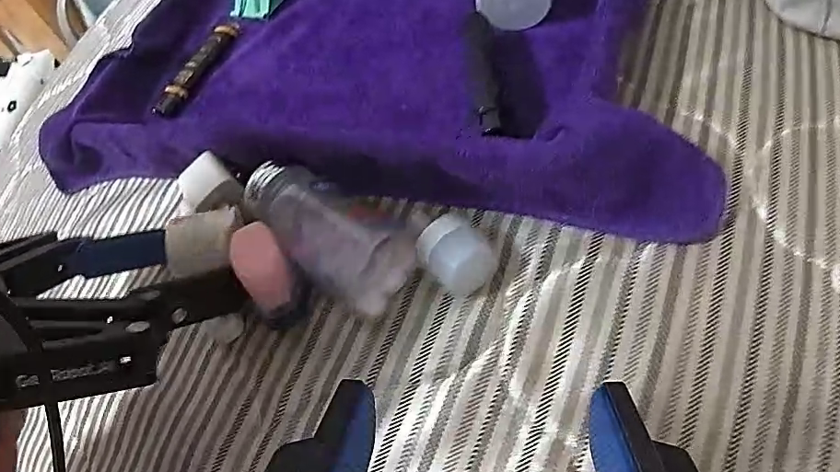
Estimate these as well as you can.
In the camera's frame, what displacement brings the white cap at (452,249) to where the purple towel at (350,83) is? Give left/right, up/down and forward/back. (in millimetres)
Left: 59 millimetres, up: 87 millimetres, forward: 85 millimetres.
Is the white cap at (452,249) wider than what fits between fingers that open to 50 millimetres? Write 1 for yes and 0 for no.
0
